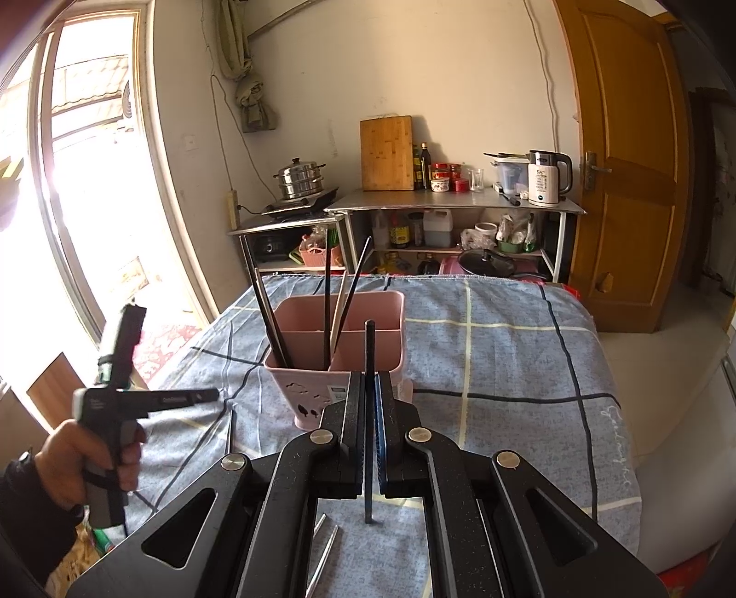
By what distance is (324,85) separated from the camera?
1.305 m

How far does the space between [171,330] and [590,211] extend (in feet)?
9.679

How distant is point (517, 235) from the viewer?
1.345 m

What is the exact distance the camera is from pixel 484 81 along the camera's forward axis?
3.442 feet

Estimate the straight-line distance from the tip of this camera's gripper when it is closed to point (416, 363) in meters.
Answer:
0.285

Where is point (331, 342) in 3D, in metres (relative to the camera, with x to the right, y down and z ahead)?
(-0.035, 0.034, 0.288)

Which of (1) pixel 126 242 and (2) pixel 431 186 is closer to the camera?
(2) pixel 431 186

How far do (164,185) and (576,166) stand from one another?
2068 mm

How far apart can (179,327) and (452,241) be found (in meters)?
2.165

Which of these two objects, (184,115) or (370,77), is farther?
(370,77)

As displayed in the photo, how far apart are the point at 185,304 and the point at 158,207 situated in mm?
1217

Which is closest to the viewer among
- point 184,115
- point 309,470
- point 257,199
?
point 309,470

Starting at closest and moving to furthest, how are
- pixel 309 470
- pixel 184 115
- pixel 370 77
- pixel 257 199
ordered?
pixel 309 470 → pixel 184 115 → pixel 370 77 → pixel 257 199

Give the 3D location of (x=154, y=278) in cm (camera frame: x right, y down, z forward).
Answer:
(-287.0, -41.6, 305.1)

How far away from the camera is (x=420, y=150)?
1373 millimetres

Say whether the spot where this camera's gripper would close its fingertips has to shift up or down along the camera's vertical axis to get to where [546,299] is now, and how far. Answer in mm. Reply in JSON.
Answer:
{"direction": "up", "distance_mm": 55}

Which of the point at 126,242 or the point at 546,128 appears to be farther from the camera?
the point at 126,242

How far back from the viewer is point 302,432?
0.332 metres

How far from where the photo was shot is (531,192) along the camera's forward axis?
98.5cm

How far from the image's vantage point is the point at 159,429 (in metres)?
0.339

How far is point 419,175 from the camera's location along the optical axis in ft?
4.717

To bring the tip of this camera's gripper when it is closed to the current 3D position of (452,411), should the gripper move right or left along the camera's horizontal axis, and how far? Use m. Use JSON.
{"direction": "right", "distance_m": 0.106}

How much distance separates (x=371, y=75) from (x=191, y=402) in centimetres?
174.6

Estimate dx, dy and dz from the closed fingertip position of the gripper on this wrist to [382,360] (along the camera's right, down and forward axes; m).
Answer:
(0.016, 0.019, 0.172)

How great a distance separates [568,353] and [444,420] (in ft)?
0.743

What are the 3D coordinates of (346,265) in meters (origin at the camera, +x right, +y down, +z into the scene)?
(-0.101, -0.223, 1.427)

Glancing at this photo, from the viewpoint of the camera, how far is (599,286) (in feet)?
3.681
